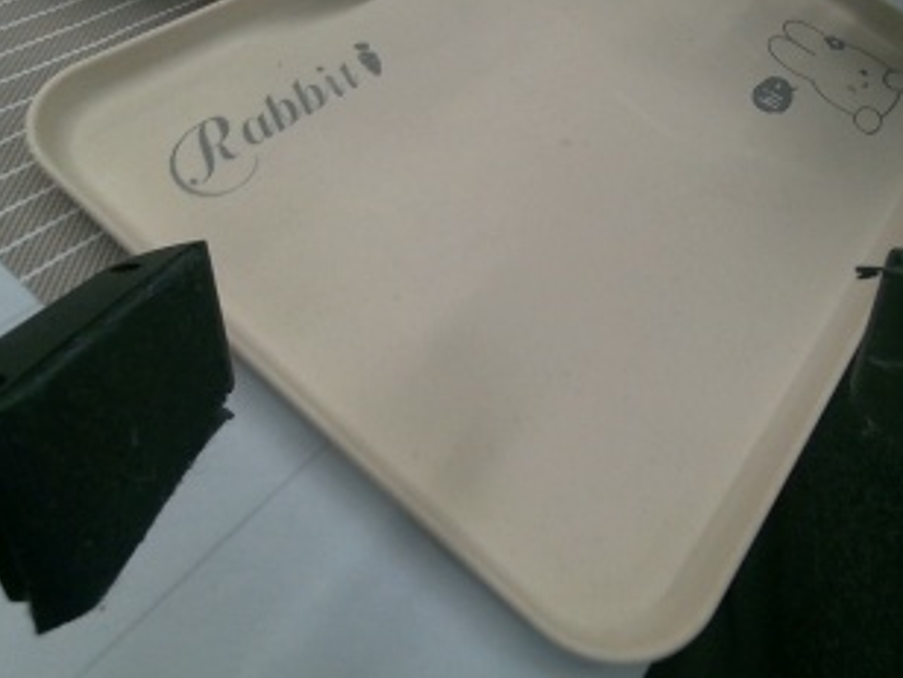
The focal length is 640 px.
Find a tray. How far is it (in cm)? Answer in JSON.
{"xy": [537, 186], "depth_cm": 24.6}
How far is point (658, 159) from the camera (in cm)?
26.7
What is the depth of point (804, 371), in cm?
22.7
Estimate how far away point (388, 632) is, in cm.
16.3
